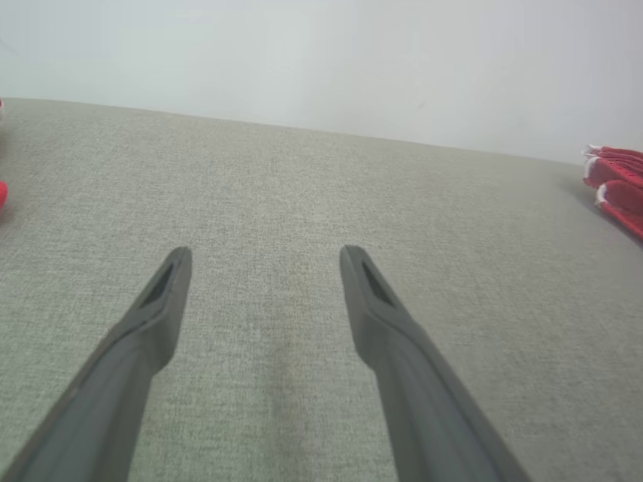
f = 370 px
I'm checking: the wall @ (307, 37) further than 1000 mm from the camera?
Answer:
No.
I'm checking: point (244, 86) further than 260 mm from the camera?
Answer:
Yes.
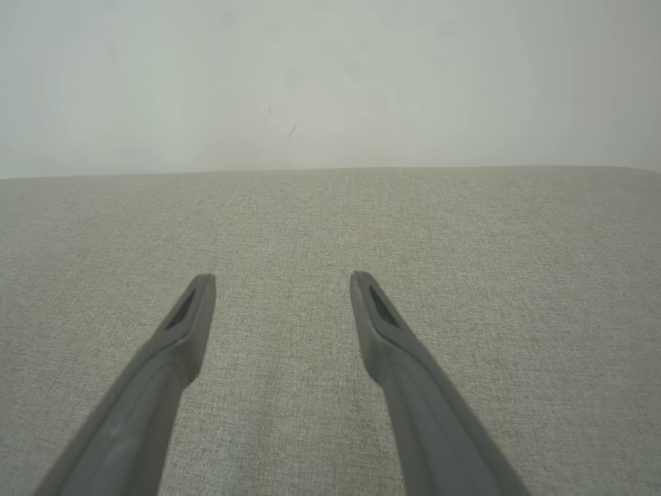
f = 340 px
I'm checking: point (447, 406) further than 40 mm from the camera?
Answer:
Yes.
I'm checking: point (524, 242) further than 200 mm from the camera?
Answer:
Yes.
